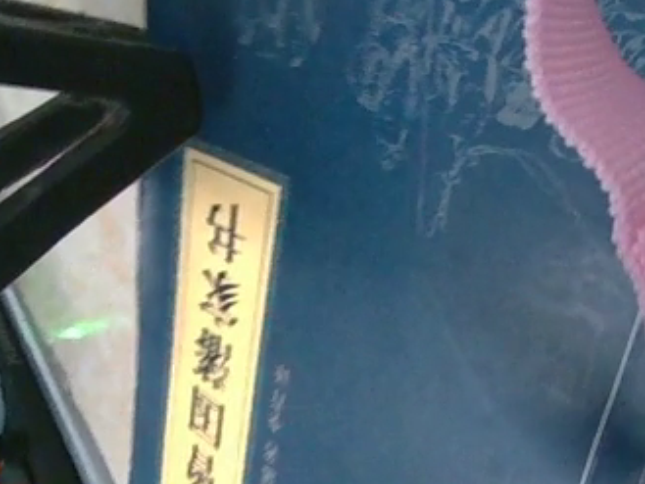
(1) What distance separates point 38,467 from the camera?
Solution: 28.3 centimetres.
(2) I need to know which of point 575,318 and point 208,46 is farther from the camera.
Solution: Point 208,46.
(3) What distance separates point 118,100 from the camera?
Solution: 15.7 centimetres.
